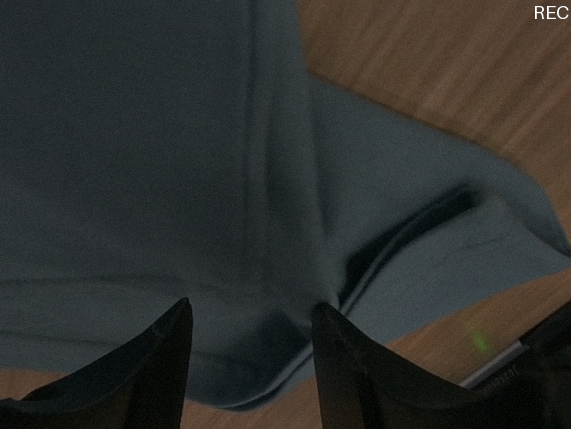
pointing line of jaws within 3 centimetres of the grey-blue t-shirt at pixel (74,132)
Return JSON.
{"value": false}

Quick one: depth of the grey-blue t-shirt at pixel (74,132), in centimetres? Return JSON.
{"value_cm": 11.0}

